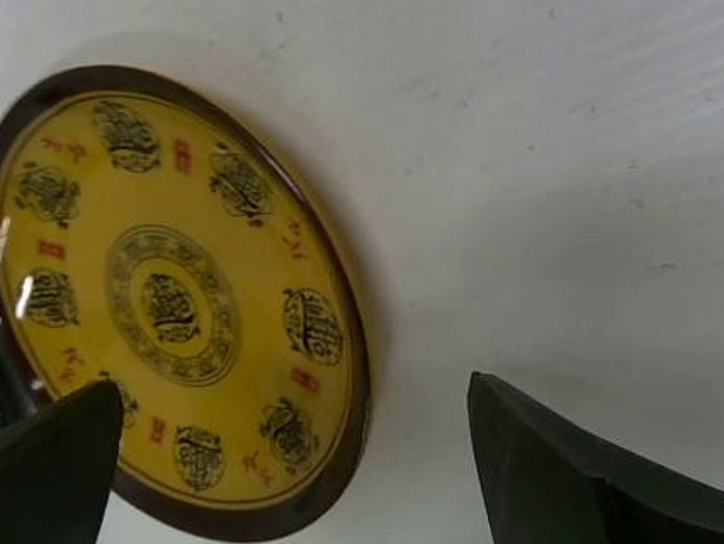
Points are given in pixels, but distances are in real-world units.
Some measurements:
**Calculate the distance from point (520, 458) to point (113, 328). Roughly is fine.**
Approximately 6 inches.

**Report the depth value at point (286, 422). Roughly is fine.**
It's about 8 inches away.

**Distance from camera to point (543, 128): does it exceed 7.9 inches? (yes/no)**
No

